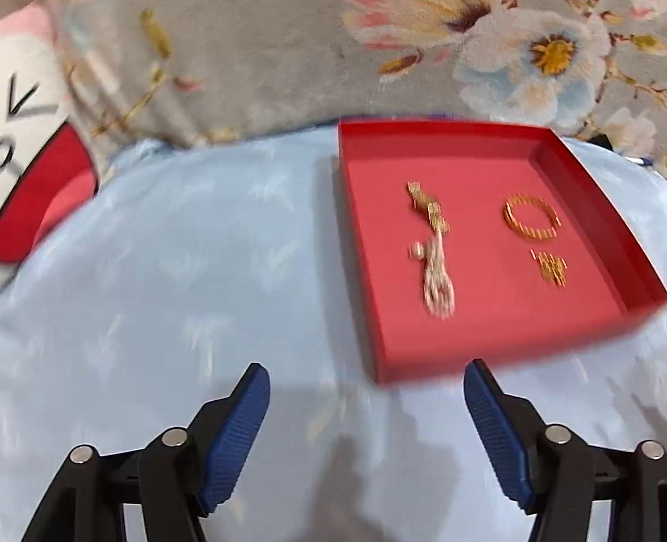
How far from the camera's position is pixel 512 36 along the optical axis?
305mm

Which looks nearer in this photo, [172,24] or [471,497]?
[471,497]

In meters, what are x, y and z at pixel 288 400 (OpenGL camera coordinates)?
(-0.028, -0.078, -0.202)

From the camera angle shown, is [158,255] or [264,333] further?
[158,255]

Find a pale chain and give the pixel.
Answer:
(436,273)

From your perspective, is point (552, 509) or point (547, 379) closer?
point (552, 509)

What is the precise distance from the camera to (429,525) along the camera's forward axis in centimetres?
14.5

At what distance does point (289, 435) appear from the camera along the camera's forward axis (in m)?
0.186

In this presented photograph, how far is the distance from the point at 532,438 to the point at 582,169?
322 mm

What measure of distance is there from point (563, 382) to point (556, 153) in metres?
0.251

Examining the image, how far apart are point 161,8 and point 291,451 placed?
0.439 m

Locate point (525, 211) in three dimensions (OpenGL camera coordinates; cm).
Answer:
(18.6, 5.9, -30.3)

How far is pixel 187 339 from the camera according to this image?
23.2cm

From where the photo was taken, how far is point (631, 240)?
0.222m

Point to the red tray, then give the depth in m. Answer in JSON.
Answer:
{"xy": [616, 244], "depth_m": 0.242}

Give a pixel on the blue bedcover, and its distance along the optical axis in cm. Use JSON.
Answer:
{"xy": [193, 273], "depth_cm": 27.6}

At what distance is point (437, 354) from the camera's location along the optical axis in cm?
17.1

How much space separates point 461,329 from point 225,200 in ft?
0.800

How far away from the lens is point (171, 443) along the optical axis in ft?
0.233

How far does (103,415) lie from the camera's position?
184 millimetres
